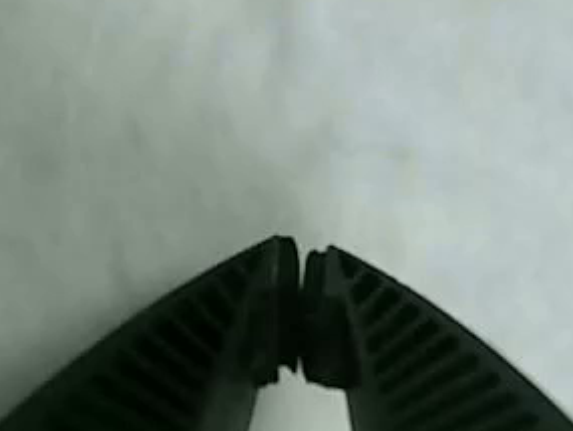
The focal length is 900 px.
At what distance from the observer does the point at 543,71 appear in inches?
5.96

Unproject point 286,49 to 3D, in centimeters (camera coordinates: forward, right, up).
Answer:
(14.8, 0.0, 2.7)

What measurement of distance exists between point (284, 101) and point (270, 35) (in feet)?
0.04

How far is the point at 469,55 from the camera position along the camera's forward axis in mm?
151

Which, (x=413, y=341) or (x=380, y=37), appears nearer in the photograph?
(x=413, y=341)

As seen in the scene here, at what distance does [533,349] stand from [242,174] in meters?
0.06

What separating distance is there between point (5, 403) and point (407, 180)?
7.3 centimetres

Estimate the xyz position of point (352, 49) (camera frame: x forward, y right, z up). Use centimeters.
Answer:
(15.0, 1.1, 2.8)

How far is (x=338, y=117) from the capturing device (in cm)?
15.0

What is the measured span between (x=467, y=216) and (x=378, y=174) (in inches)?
0.65

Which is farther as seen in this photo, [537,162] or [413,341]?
[537,162]

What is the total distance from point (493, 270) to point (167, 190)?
2.19 inches

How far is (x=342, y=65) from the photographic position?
0.493 feet

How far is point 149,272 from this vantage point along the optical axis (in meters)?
0.15

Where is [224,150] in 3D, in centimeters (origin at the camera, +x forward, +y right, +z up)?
(15.0, -1.0, 1.1)

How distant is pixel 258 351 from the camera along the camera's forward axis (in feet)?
0.39

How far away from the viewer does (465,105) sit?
0.495 feet

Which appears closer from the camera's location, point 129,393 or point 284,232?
point 129,393

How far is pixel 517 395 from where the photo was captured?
0.10 meters

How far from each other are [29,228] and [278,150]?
0.04 metres

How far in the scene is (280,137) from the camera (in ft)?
0.49
